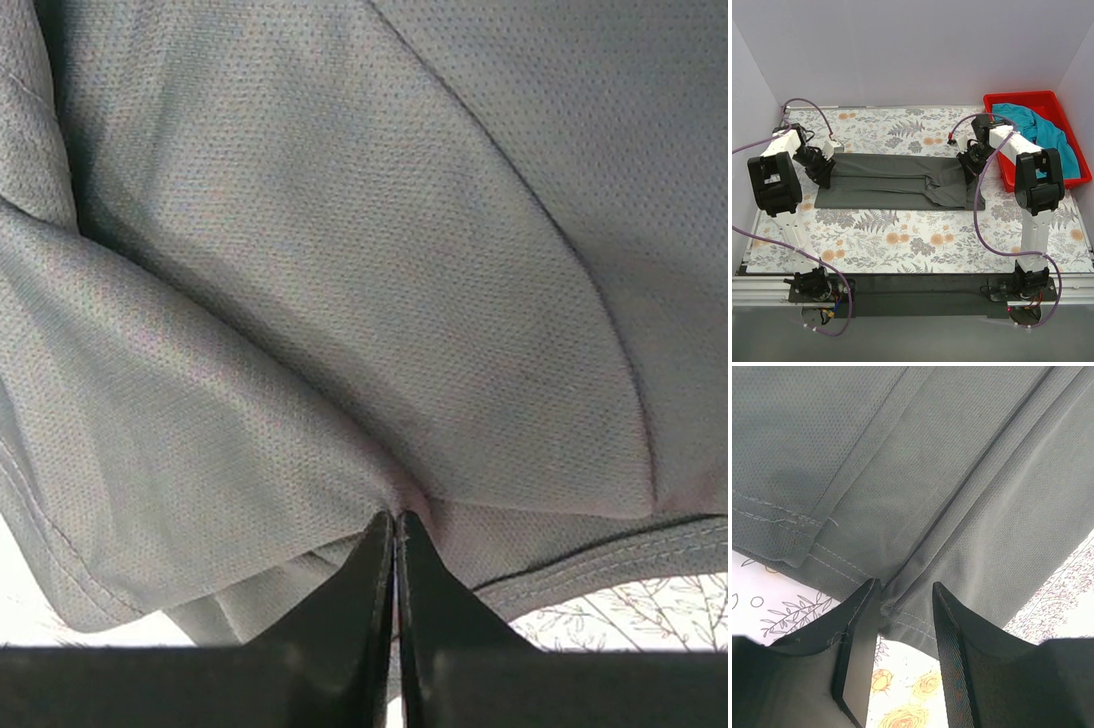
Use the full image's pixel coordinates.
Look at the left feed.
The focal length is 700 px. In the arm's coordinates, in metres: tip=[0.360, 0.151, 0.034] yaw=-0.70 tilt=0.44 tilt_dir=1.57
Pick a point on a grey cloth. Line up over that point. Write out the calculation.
Grey cloth: pixel (366, 322)
Where the gripper would land: (407, 502)
Error right in the picture ≈ -0.009 m
Error up in the picture ≈ 0.041 m
Picture right, in the arm's axes = (cos(yaw), sin(yaw)) = (cos(-0.70), sin(-0.70)) = (0.765, -0.644)
Picture up, in the arm's axes = (-sin(yaw), cos(yaw)) = (0.644, 0.765)
Move = error right × picture right + error up × picture up = -0.009 × (0.765, -0.644) + 0.041 × (0.644, 0.765) = (0.020, 0.037) m
Goal = tip + move = (0.360, 0.151) + (0.020, 0.037) = (0.380, 0.188) m
Distance to move = √(0.020² + 0.037²) = 0.042 m
Lined up to begin with (within 0.02 m)? 0.042 ≥ 0.02, so no
